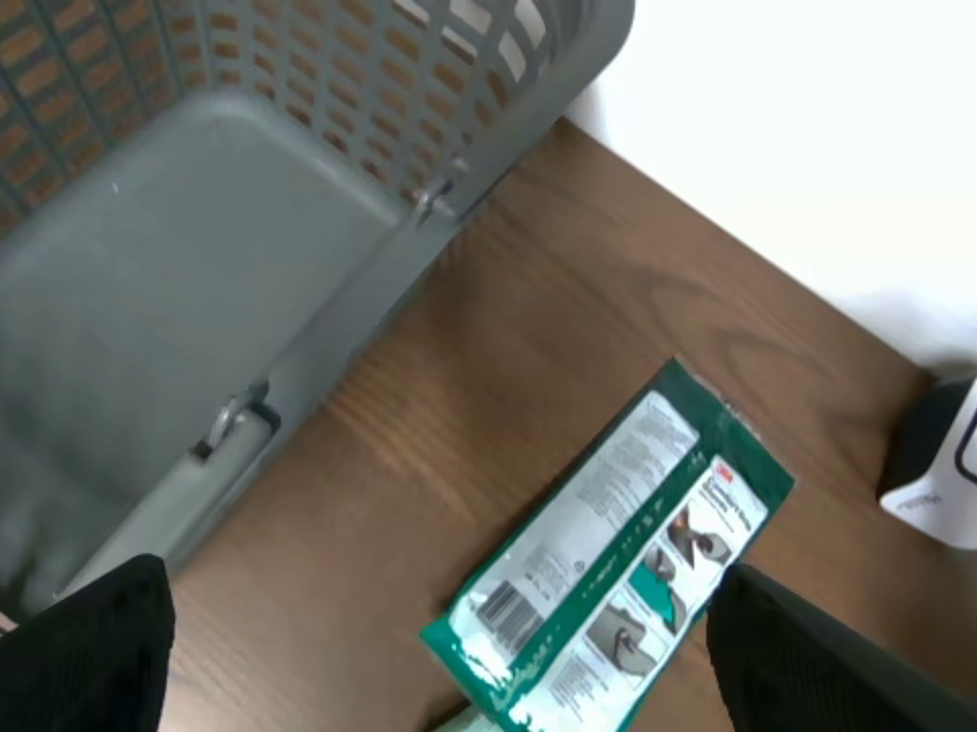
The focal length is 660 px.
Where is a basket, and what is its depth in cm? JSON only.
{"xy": [139, 192], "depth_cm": 48.9}
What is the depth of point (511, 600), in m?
0.42
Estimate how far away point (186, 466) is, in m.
0.19
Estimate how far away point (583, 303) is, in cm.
54.4
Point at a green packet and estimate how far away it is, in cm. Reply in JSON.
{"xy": [554, 639], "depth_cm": 42.2}
